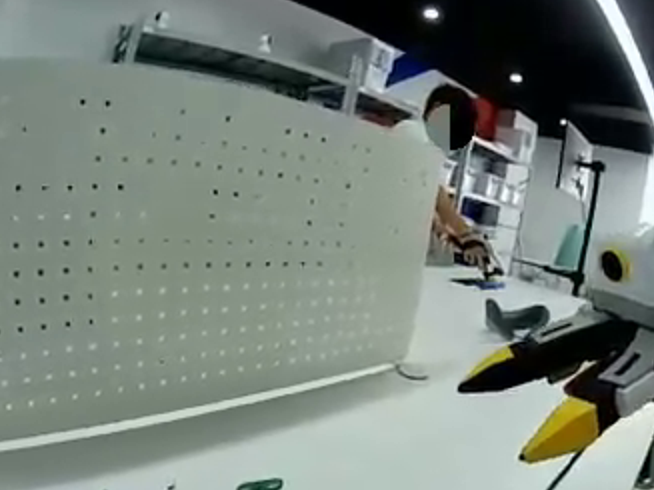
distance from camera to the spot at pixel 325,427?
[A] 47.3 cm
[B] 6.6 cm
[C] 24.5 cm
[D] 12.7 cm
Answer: [A] 47.3 cm
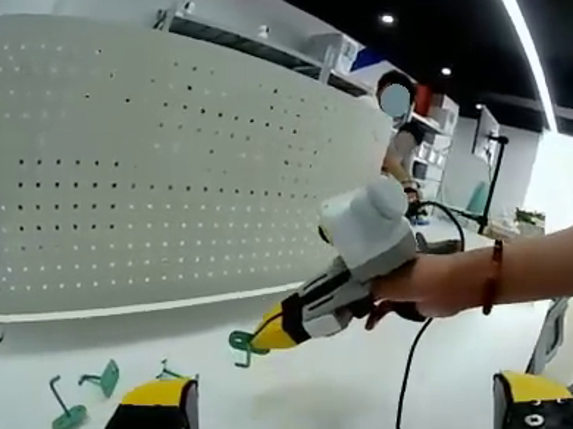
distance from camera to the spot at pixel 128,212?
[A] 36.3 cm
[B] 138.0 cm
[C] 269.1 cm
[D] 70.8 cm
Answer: [A] 36.3 cm
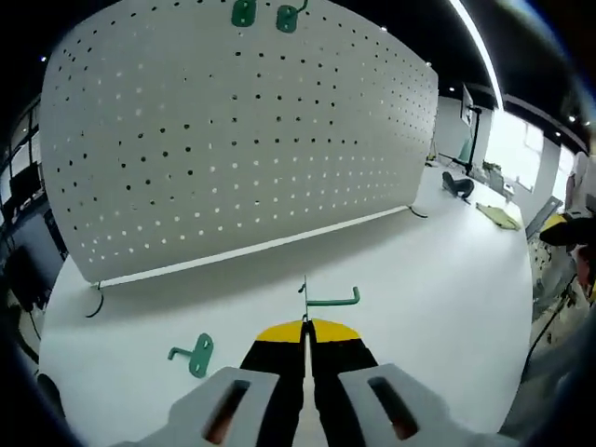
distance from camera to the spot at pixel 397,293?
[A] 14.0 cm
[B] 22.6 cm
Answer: [B] 22.6 cm
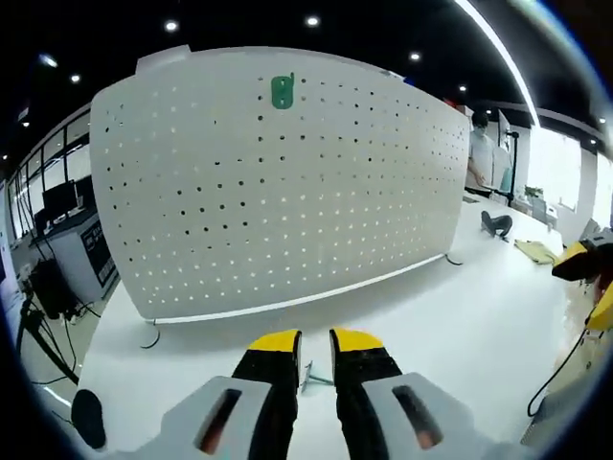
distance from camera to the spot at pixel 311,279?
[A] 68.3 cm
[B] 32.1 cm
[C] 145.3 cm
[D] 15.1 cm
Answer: [B] 32.1 cm
